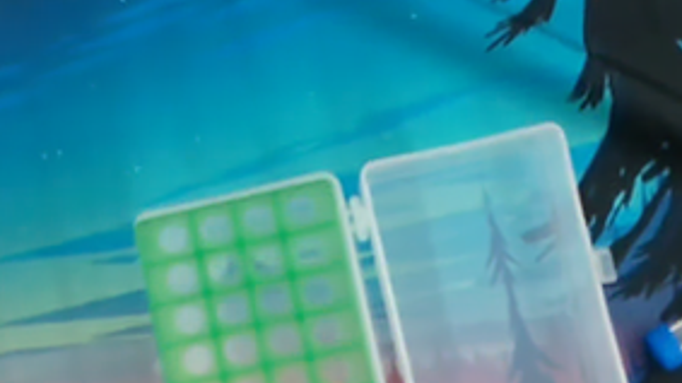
Could you estimate how far the spot at pixel (610,242) is from the camera, in m? Answer in JSON.
Answer:
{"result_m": 0.565}
The spot at pixel (615,256): less than 1m from camera? Answer in JSON.
Answer:
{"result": true}
How far away from the viewer does the spot at pixel (73,362) sit, in m? Answer in JSON.
Answer:
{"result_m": 0.580}
Find the depth of the spot at pixel (280,333). Measure in m. Answer in JSON.
Answer:
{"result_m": 0.439}
